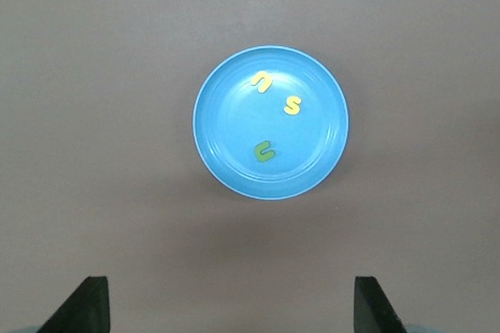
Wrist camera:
Q: distance left right from fingers to the blue plate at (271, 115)?
A: Maybe 26 millimeters right.
Q: Up or down, in the image from the gripper's camera, to point the fingers at the blue plate?
A: Go up to aim at the blue plate.
Q: Along the gripper's forward direction, how far do the fingertips have left to the blue plate?
A: The blue plate is 388 millimeters ahead.
